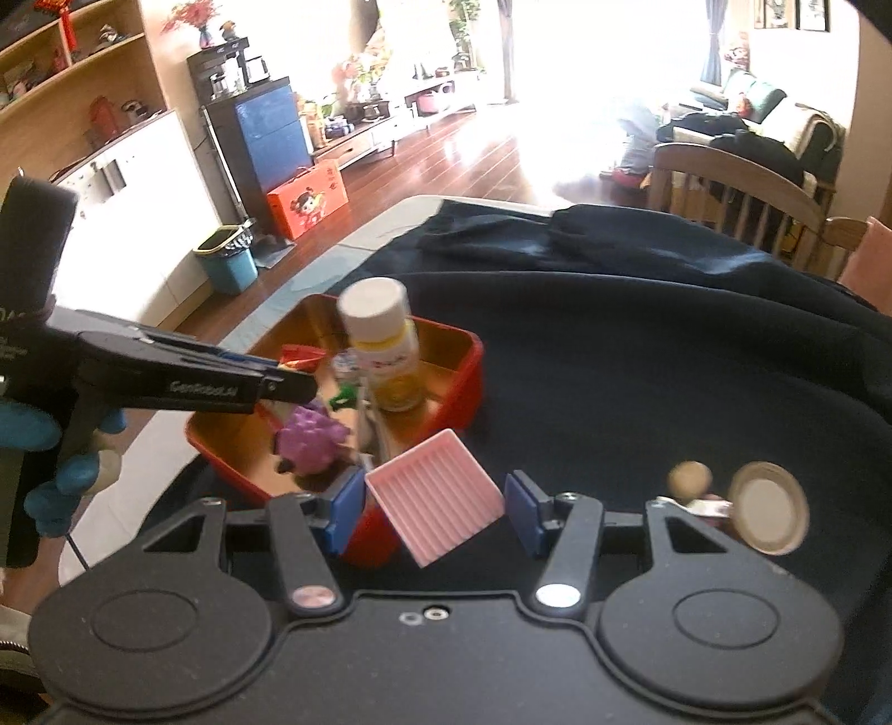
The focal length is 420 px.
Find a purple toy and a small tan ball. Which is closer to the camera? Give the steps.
Purple toy: pixel (313, 438), depth ≈ 28.1 cm
Small tan ball: pixel (690, 478), depth ≈ 25.0 cm
Compare the depths: 25.0 < 28.1
Answer: small tan ball
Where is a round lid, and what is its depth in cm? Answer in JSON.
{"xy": [769, 515], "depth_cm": 22.0}
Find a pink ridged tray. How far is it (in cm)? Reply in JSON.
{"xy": [435, 496], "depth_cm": 13.2}
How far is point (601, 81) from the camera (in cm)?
314.9
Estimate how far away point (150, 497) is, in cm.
31.3
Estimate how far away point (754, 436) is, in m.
0.279
